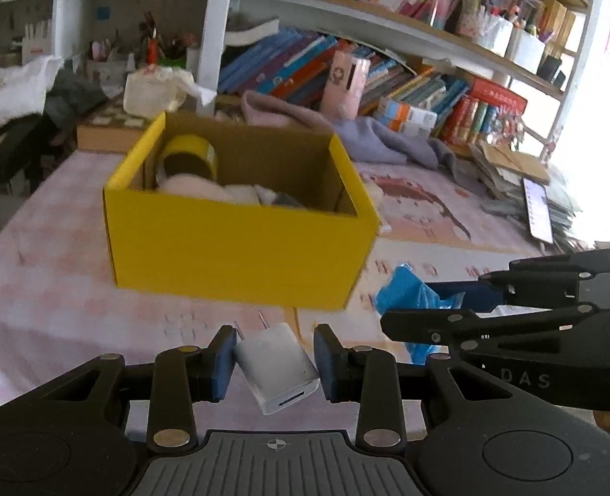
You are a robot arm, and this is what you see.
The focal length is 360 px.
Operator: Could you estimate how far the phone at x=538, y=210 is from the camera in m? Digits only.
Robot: 0.663
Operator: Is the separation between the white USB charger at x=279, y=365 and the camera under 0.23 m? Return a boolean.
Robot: True
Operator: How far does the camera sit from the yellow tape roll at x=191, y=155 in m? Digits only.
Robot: 0.406
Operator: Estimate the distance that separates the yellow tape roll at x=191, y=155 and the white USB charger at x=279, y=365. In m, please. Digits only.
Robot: 0.344
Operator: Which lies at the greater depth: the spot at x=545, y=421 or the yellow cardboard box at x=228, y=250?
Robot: yellow cardboard box at x=228, y=250
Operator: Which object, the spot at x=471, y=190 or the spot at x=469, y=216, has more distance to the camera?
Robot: spot at x=471, y=190
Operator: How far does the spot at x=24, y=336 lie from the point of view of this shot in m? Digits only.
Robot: 0.252
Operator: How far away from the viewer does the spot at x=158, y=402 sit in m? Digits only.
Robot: 0.069
